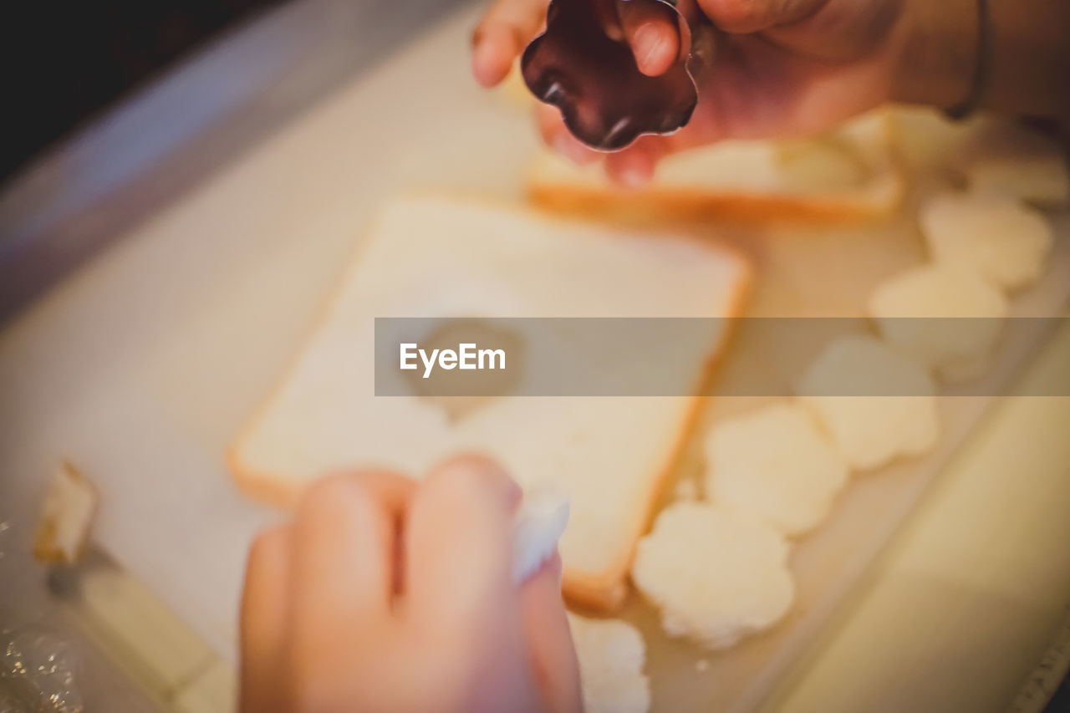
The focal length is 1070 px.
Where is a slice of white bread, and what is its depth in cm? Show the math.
Position in the image: (503, 428)
Endpoints: (276, 389), (721, 347)
Apparent span = √((721 − 276)² + (389 − 347)²) = 447 px
True span ≈ 11.5 cm
Depth = focal length × true span ÷ apparent span = 1070 × 11.5 ÷ 447 = 27.5 cm
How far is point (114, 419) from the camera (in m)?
0.278
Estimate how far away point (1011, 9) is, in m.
0.286
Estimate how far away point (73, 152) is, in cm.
29.2
